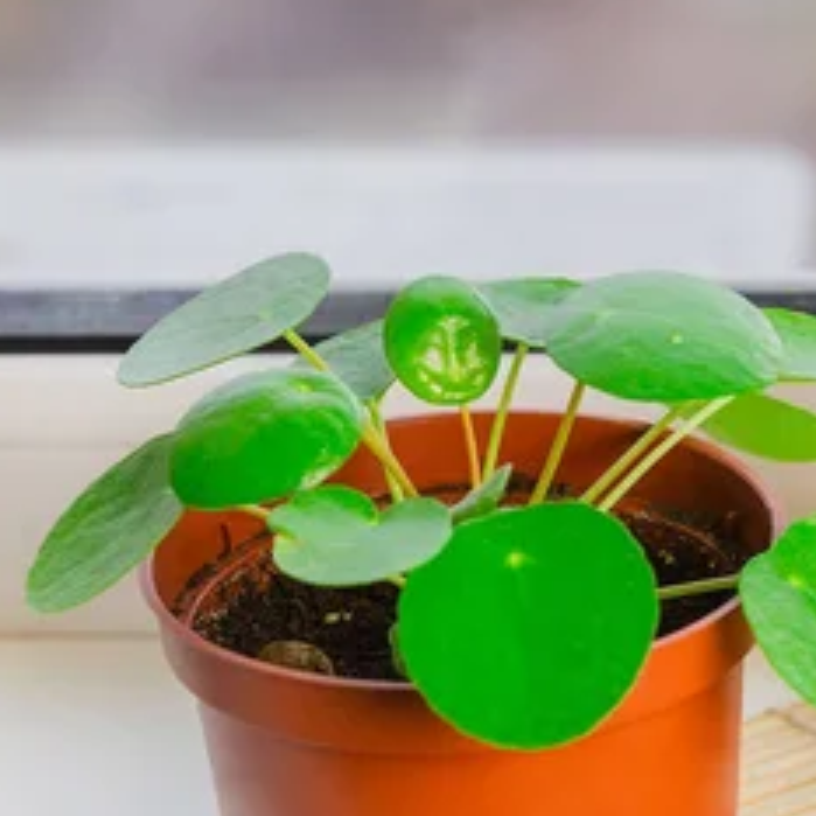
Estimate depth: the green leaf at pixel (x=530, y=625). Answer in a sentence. I'd estimate 0.77 metres.
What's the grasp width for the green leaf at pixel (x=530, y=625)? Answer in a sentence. That'd be about 0.05 metres.
